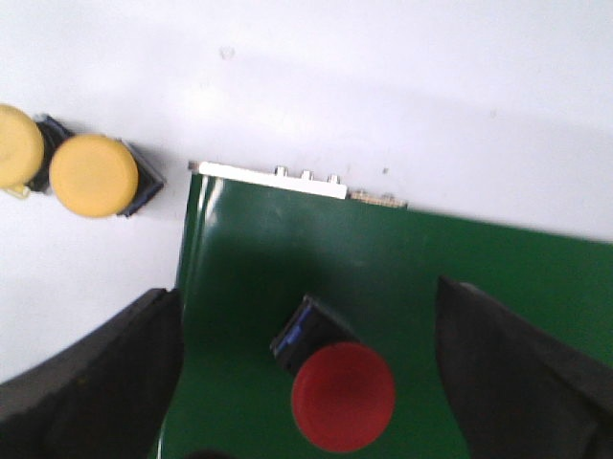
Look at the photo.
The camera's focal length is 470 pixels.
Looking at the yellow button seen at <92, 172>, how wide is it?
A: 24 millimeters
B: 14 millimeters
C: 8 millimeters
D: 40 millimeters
D
